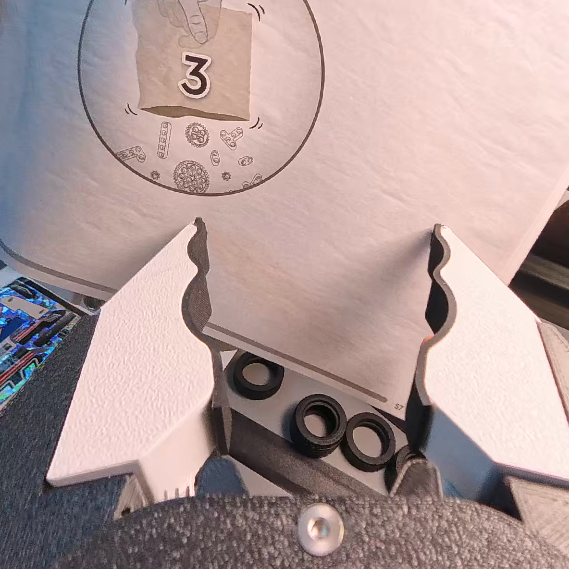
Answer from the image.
1. Find the distance between the surface at (126, 278) and the camera. I need it in cm.
As far as I can tell, the surface at (126, 278) is 16.6 cm from the camera.
2. Is the surface at (408, 76) farther from the camera than the surface at (119, 387), or is it the other way around?
Measured from the camera, the farther of the surface at (408, 76) and the surface at (119, 387) is the surface at (408, 76).
3. What depth does the camera see the surface at (337, 519) at (cm)?
Seen from the camera, the surface at (337, 519) lies at a depth of 5.3 cm.
4. Does the camera see the surface at (446, 124) from a shorter distance than the surface at (0, 244)?
Yes.
5. Along the viewing direction, how far away is the surface at (68, 364) (cm)?
The depth of the surface at (68, 364) is 8.3 cm.
6. Distance from the surface at (0, 244) to the surface at (126, 278) (cm)?
Between the surface at (126, 278) and the surface at (0, 244), the distance is 6.6 cm.
